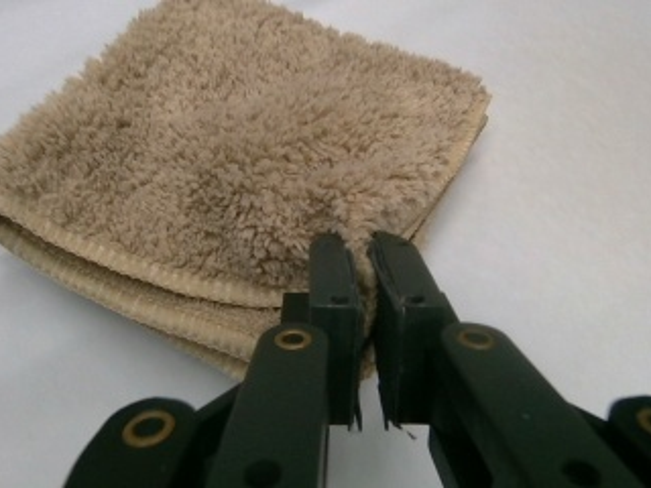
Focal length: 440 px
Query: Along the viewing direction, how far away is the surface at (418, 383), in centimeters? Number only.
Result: 8.0
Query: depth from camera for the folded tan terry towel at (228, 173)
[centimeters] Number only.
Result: 15.9
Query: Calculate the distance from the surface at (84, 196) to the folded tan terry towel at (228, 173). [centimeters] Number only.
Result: 5.6
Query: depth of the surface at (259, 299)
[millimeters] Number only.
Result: 147
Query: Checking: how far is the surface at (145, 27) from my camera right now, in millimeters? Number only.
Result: 193
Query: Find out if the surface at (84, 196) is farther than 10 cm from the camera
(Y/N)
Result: Y
